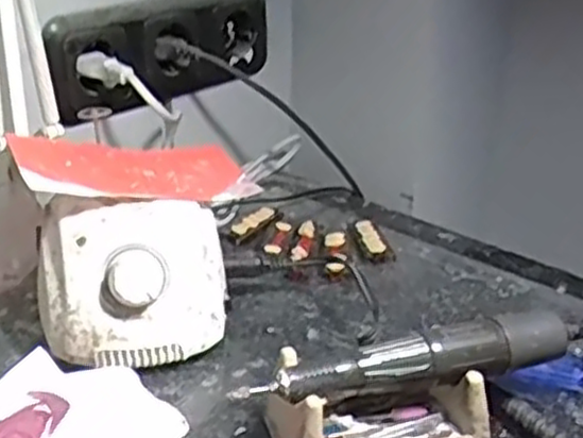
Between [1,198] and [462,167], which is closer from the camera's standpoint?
[1,198]

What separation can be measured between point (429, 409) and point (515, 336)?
0.059 m

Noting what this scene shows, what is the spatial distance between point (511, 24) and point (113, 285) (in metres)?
0.589

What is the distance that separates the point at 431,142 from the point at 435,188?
16.9cm

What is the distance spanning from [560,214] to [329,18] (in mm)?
659

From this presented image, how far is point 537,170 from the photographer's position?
1127 mm

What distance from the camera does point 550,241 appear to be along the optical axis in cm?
134.2

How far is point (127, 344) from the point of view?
1.433 ft

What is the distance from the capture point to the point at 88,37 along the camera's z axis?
0.569 metres

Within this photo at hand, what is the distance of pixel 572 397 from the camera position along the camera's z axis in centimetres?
44.8

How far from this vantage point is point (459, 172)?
1183 millimetres

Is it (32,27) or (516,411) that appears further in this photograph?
(32,27)

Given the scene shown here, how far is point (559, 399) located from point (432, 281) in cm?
13.9

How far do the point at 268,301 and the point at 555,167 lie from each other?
706mm

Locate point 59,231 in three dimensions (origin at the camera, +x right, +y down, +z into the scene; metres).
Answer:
(-0.132, 0.007, 0.455)

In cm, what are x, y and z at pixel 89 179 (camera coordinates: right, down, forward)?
(-11.6, -2.3, 45.8)

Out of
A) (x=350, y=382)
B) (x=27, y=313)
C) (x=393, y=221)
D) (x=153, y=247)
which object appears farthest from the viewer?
(x=393, y=221)

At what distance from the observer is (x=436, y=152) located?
3.611ft

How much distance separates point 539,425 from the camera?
40.6 centimetres

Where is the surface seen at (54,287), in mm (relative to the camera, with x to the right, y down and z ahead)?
(-131, 38, 441)

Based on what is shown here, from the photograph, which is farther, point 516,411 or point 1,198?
point 1,198

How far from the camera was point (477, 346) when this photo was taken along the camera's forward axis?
1.299 ft

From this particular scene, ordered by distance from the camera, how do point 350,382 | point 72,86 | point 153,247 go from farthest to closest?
1. point 72,86
2. point 153,247
3. point 350,382
